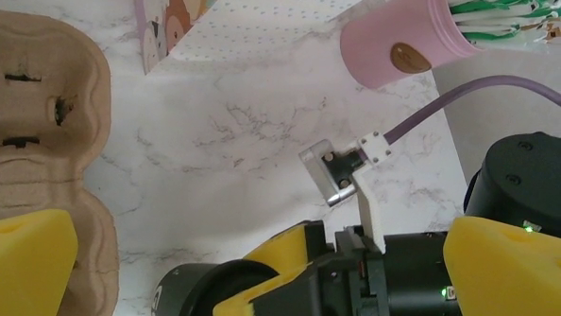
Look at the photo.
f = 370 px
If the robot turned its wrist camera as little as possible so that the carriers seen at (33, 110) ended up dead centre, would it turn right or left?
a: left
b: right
a: left
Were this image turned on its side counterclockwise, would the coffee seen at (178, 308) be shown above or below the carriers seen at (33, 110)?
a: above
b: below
a: above
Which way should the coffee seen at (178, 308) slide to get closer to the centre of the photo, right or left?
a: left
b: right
b: right
